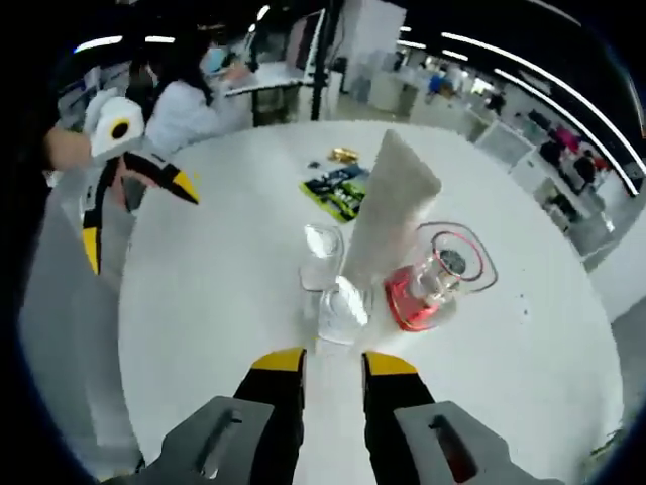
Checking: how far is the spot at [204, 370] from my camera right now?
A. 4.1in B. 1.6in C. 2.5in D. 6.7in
D
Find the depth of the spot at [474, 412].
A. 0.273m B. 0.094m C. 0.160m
C
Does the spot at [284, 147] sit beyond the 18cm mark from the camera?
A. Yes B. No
A
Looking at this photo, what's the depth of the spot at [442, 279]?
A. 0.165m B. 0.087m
B
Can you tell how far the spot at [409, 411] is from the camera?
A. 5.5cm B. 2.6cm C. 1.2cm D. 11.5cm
A
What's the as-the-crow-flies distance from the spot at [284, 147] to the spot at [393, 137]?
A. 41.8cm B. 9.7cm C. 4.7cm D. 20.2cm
A
